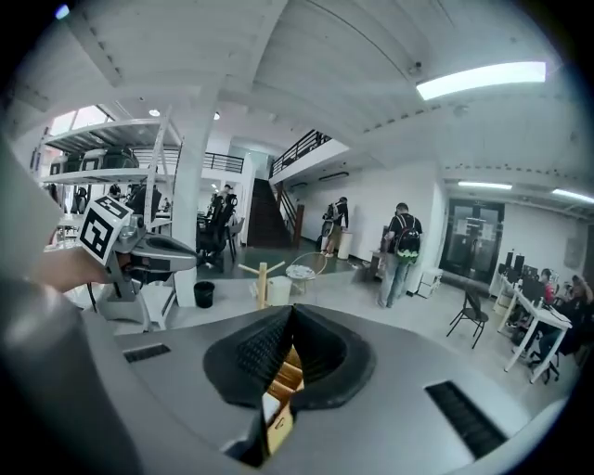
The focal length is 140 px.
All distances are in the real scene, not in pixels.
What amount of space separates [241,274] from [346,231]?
2.76 m

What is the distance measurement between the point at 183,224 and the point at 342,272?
104.20 inches

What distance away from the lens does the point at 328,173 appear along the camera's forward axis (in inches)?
169.06

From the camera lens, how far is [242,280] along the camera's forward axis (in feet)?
5.92

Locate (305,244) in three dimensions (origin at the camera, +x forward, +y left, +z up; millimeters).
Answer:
(4734, -330, -309)

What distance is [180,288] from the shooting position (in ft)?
4.31

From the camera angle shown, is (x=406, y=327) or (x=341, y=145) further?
(x=341, y=145)

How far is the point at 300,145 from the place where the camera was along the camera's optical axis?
14.814 ft

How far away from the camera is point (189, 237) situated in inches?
51.64

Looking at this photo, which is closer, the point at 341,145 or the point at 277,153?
the point at 341,145

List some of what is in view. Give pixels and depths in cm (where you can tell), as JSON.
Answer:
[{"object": "wooden box", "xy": [281, 377]}, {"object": "wooden stand", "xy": [262, 279], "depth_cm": 41.1}]

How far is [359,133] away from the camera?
2078 millimetres

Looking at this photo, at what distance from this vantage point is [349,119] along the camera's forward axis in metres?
1.78

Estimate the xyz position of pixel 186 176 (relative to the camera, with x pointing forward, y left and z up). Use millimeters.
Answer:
(1172, 1143, 611)

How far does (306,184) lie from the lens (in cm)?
554.9

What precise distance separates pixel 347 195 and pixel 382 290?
2.93 metres

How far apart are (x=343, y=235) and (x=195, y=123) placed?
356.0cm

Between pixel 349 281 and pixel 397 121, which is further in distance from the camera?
pixel 349 281
